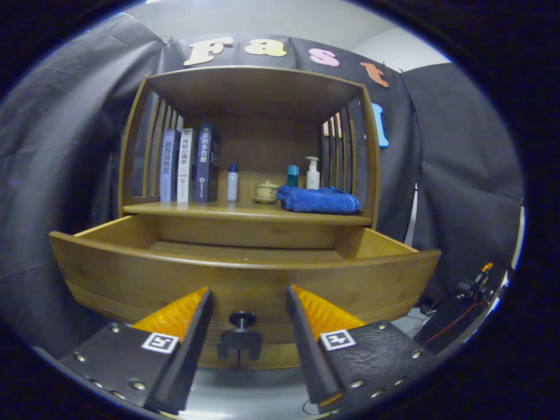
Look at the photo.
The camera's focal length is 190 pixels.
Question: Calculate the distance from the pulled-out drawer at 246,274 to point 342,182. No need to be exact. Tell me briefly.
Answer: Straight line: 19in.

Question: The pulled-out drawer at 246,274 is how far from the camera? No need to be exact. Tell me briefly.
Answer: Approximately 6in.

Question: Tell me the distance from the viewpoint to point 90,264. No need to be exact. Tell me briefly.
Answer: Its depth is about 5in.

Question: What's the distance from my viewpoint to point 342,182? No need to be exact. Tell me briefly.
Answer: About 22in from the camera.

Question: Note to self: check how much farther point 102,175 is from the camera than point 335,320. No need to be exact. Tell me briefly.
Answer: Around 16in, I think.

Question: Quick one: depth of point 228,207? No need to be exact. Tell me briefly.
Answer: It's about 16in away.

